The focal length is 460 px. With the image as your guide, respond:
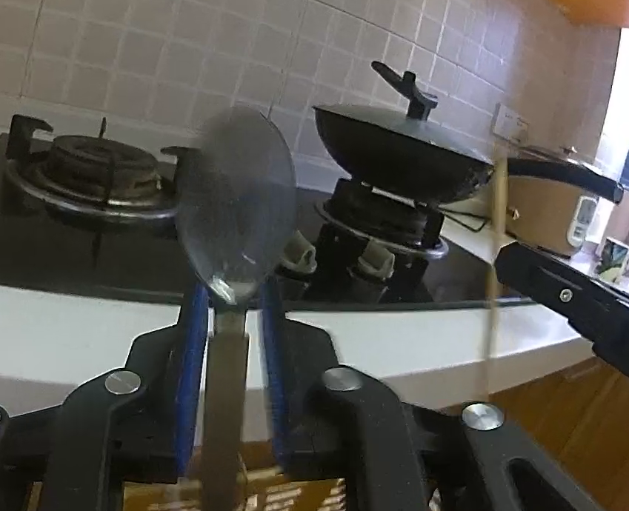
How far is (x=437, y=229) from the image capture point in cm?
64.4

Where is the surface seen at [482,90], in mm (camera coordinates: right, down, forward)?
(449, -403, 1068)

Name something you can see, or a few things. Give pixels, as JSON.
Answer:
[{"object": "metal spoon", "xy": [237, 195]}]

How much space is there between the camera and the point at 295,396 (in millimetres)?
78

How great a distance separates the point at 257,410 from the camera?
0.855 ft

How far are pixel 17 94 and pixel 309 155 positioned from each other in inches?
22.10

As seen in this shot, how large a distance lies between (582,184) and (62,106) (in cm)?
75.3

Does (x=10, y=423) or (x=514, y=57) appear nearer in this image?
(x=10, y=423)

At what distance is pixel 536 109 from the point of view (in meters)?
1.220

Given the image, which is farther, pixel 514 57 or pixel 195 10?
pixel 514 57

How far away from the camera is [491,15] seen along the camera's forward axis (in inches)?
38.81

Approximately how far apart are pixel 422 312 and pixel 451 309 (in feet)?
0.167

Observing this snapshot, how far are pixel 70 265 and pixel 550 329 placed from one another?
52.2cm

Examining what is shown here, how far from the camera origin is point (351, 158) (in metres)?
0.606

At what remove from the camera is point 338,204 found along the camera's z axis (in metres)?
0.645

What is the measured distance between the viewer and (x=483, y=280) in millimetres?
603

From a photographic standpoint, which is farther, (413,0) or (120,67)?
(413,0)

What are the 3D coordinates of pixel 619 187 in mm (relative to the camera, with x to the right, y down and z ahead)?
(335, -56, 410)
